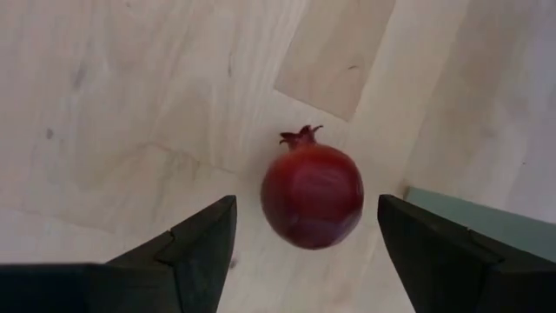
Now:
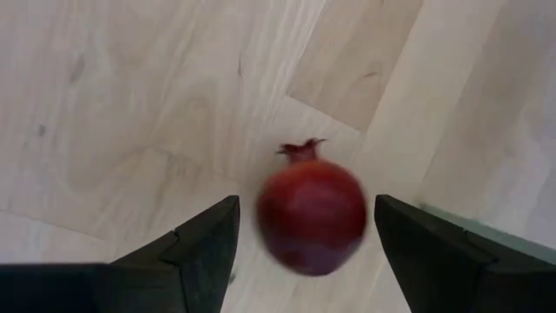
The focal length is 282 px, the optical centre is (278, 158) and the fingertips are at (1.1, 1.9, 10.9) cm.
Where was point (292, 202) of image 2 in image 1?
[293, 183]
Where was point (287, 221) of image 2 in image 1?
[289, 200]
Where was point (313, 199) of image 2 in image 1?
[312, 180]
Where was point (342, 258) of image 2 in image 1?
[342, 232]
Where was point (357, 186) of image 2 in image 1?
[352, 166]
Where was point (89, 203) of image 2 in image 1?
[95, 199]
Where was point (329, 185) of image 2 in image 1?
[327, 166]
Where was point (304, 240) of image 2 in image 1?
[305, 217]
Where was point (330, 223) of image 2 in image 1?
[329, 200]
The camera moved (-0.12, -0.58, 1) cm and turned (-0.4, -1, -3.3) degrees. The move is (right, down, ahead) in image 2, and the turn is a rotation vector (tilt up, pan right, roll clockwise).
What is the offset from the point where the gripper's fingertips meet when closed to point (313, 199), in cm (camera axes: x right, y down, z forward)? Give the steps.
In image 1: (312, 180)
Lens distortion: small
Without the rotation = (312, 180) rotated by (0.4, 1, 3.3) degrees = (316, 180)
Parallax in y = 180 - 199 = -19 px
Pixels from centre = 180 - 158 = 22 px
Depth = (focal length * move down - pixels from centre * move ahead) / parallax = (282 * (-0.58) - 22 * 1) / (-19) = (-163.56 - 22) / (-19) = -185.56 / (-19) = 9.8 cm
Right of the camera = (x - centre x) * depth / focal length = (313 - 278) * 9.8 / 282 = 1.2 cm
Down from the camera = (y - centre y) * depth / focal length = (199 - 158) * 9.8 / 282 = 1.4 cm
Offset = (right, down, depth) - fingertips = (1.2, 1.4, 9.8) - (1.1, 1.9, 10.9) = (0.1, -0.5, -1.1) cm
Between the fingers? yes
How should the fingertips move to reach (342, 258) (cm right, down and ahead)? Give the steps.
In image 1: (342, 232)
Lens distortion: small
Without the rotation = (342, 232) rotated by (0.4, 1, 3.3) degrees = (343, 234)
Parallax in y = 234 - 258 = -24 px
Pixels from centre = 234 - 158 = 76 px
Depth = (focal length * move down - pixels from centre * move ahead) / parallax = (282 * (-0.58) - 76 * 1) / (-24) = (-163.56 - 76) / (-24) = -239.56 / (-24) = 10.0 cm
Right of the camera = (x - centre x) * depth / focal length = (342 - 278) * 10.0 / 282 = 2.3 cm
Down from the camera = (y - centre y) * depth / focal length = (258 - 158) * 10.0 / 282 = 3.5 cm
Offset = (right, down, depth) - fingertips = (2.3, 3.5, 10.0) - (1.1, 1.9, 10.9) = (1.2, 1.6, -0.9) cm
Between the fingers? maybe
